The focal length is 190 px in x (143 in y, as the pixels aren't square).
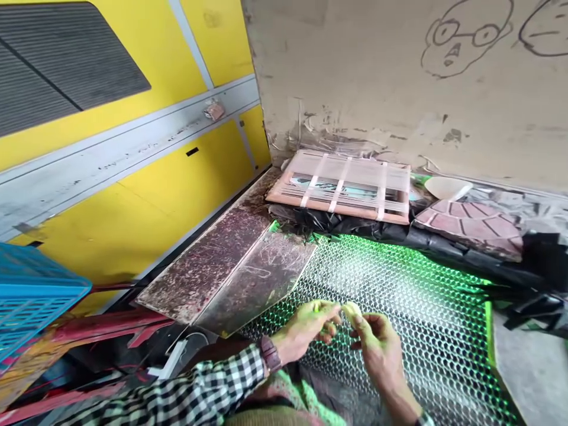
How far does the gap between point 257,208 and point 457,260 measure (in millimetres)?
513

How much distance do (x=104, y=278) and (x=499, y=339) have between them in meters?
1.50

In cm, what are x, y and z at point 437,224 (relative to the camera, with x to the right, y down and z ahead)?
(30.3, 3.1, 33.3)

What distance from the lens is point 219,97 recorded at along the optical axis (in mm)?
1051

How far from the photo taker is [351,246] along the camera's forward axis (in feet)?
1.69

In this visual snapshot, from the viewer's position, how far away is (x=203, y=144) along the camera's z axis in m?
1.11

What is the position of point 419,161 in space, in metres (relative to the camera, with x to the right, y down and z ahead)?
(0.340, -0.171, 0.436)

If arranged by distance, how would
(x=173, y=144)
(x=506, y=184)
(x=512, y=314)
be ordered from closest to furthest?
(x=512, y=314) < (x=506, y=184) < (x=173, y=144)

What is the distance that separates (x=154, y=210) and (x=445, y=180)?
127.0 centimetres

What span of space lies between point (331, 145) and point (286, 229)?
32.5 cm

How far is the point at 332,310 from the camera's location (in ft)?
1.13

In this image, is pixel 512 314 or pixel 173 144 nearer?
pixel 512 314

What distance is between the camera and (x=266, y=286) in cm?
44.5

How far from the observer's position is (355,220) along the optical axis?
0.38m

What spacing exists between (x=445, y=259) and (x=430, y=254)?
1.09 inches

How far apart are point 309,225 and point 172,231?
117.0cm

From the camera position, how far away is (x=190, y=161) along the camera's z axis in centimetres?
109.5

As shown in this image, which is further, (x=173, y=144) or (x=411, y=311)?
(x=173, y=144)

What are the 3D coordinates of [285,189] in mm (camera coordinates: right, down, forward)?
(6, -70, 420)

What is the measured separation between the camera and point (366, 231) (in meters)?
0.37

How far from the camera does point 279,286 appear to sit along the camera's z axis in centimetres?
44.1

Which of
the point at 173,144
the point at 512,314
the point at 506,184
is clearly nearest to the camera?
the point at 512,314
